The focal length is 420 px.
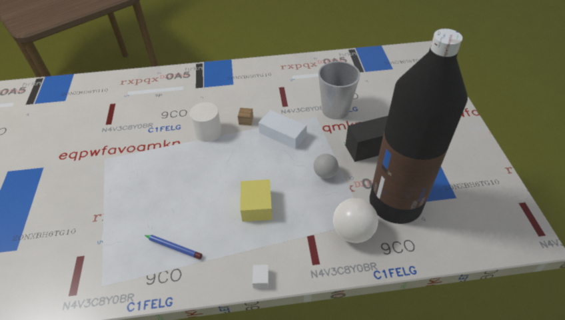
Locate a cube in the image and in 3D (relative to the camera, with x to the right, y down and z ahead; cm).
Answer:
(245, 116), at (-7.1, -8.3, 80.1)

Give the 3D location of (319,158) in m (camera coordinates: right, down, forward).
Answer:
(0.062, -0.003, 0.707)

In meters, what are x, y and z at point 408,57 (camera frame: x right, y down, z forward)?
(0.287, -0.233, 0.953)

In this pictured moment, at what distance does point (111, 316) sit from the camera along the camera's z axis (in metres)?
0.578

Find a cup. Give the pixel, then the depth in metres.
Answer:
(338,95), 0.768 metres

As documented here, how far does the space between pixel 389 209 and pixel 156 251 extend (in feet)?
1.195

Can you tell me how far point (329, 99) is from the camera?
784mm

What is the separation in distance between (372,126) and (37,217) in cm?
58.3

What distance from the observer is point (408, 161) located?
1.827 ft

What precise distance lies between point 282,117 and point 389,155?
0.883ft

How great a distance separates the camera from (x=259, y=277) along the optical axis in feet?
1.946

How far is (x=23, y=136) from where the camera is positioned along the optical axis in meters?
0.813

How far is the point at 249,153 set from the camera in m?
0.770

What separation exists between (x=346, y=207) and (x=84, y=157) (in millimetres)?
492

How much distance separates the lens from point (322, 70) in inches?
31.22

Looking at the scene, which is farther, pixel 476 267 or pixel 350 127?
pixel 350 127

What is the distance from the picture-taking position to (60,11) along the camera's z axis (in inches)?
55.56

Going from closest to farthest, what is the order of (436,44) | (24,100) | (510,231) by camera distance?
(436,44), (510,231), (24,100)

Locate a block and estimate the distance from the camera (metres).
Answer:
[260, 276], 0.594 metres

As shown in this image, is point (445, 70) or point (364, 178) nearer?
point (445, 70)
